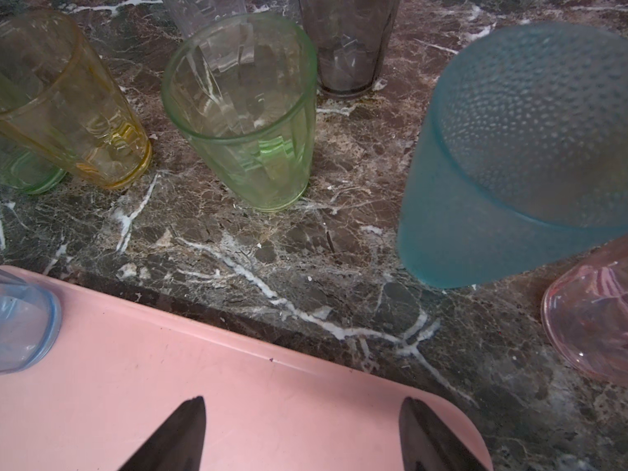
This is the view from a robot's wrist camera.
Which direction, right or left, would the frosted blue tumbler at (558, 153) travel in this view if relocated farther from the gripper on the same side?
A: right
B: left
A: right
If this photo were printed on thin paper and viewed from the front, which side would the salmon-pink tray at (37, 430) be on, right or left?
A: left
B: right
A: left
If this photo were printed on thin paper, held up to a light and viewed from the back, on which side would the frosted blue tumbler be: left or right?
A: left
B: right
A: left
